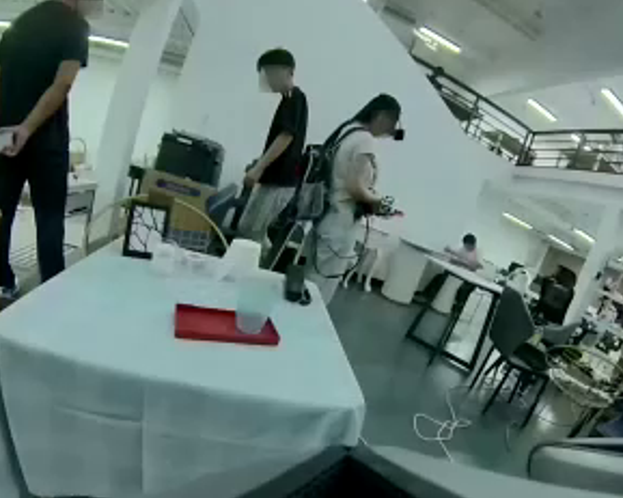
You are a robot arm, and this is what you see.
What's the distance to the point at 531,255 from the camera position? Answer: approximately 4.60m
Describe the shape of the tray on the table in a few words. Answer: A flat rectangle
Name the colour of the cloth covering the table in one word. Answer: White
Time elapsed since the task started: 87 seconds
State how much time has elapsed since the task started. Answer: 87 seconds
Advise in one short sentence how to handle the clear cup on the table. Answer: Grip it gently by its sides and keep it upright.
What's the distance from my viewpoint to the cup at 253,307? Answer: approximately 0.62m
